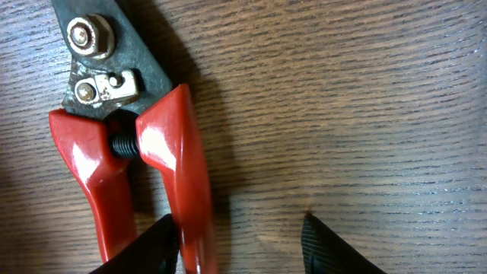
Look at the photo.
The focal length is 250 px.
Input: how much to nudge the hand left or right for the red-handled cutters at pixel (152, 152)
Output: Left 2.7 cm
